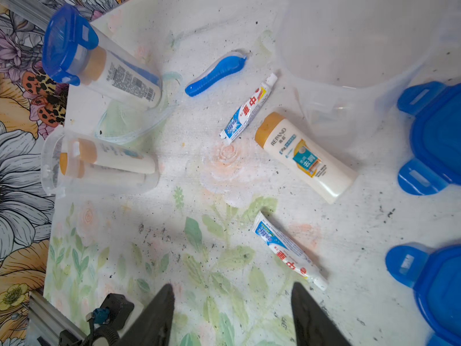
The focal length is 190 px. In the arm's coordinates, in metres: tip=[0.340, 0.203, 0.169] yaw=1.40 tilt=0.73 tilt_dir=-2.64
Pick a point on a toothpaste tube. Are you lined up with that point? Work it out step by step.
Toothpaste tube: pixel (279, 243)
Spot straight below the gripper: (296, 236)
Gap right in the picture: about -0.016 m
Gap up in the picture: about -0.007 m
Picture right, in the arm's axes = (cos(yaw), sin(yaw)) = (cos(1.40), sin(1.40)) = (0.170, 0.985)
Picture up, in the arm's axes = (-sin(yaw), cos(yaw)) = (-0.985, 0.170)
Move = gap right * picture right + gap up * picture up = -0.016 * (0.170, 0.985) + (-0.007) * (-0.985, 0.170) = (0.004, -0.017) m
Goal = tip + move = (0.340, 0.203) + (0.004, -0.017) = (0.344, 0.186) m
Distance to move = sqrt(0.004^2 + (-0.017)^2) = 0.017 m
Lined up (within 0.02 m)? 0.017 < 0.02, so yes
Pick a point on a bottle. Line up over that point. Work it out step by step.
Bottle: pixel (283, 141)
Spot straight below the gripper: (296, 236)
Gap right in the picture: about -0.008 m
Gap up in the picture: about 0.105 m
Picture right, in the arm's axes = (cos(yaw), sin(yaw)) = (cos(1.40), sin(1.40)) = (0.170, 0.985)
Picture up, in the arm's axes = (-sin(yaw), cos(yaw)) = (-0.985, 0.170)
Move = gap right * picture right + gap up * picture up = -0.008 * (0.170, 0.985) + 0.105 * (-0.985, 0.170) = (-0.105, 0.010) m
Goal = tip + move = (0.340, 0.203) + (-0.105, 0.010) = (0.235, 0.213) m
Distance to move = sqrt((-0.105)^2 + 0.010^2) = 0.105 m
Lined up before moving (within 0.02 m)? 0.105 >= 0.02, so no
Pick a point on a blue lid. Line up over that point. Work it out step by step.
Blue lid: pixel (70, 36)
Spot straight below the gripper: (296, 236)
Gap right in the picture: about -0.230 m
Gap up in the picture: about 0.221 m
Picture right, in the arm's axes = (cos(yaw), sin(yaw)) = (cos(1.40), sin(1.40)) = (0.170, 0.985)
Picture up, in the arm's axes = (-sin(yaw), cos(yaw)) = (-0.985, 0.170)
Move = gap right * picture right + gap up * picture up = -0.230 * (0.170, 0.985) + 0.221 * (-0.985, 0.170) = (-0.257, -0.189) m
Goal = tip + move = (0.340, 0.203) + (-0.257, -0.189) = (0.083, 0.014) m
Distance to move = sqrt((-0.257)^2 + (-0.189)^2) = 0.319 m
Lined up before moving (within 0.02 m)? 0.319 >= 0.02, so no
